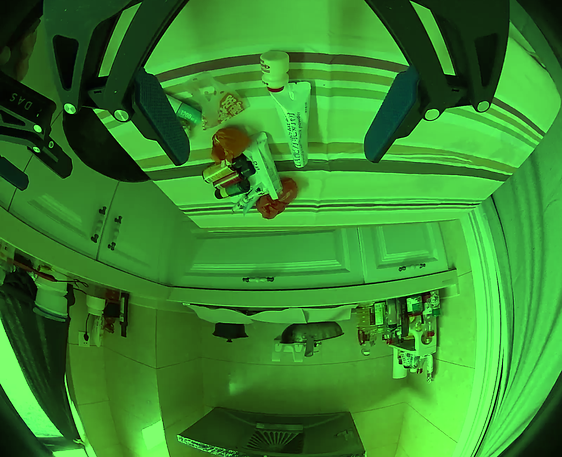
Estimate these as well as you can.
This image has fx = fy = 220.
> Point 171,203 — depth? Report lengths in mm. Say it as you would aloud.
Nine hundred twenty millimetres.
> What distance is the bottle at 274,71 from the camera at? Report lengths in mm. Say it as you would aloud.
One hundred fifty-five millimetres.
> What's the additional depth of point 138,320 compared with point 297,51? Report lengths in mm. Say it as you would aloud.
Six hundred seventy-seven millimetres.
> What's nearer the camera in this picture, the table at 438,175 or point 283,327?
The table at 438,175.
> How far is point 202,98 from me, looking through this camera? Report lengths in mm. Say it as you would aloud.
One hundred ninety-nine millimetres.
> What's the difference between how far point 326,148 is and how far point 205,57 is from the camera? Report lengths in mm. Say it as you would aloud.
One hundred twenty-six millimetres.
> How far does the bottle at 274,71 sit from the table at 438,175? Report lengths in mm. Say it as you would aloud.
Three hundred forty millimetres.
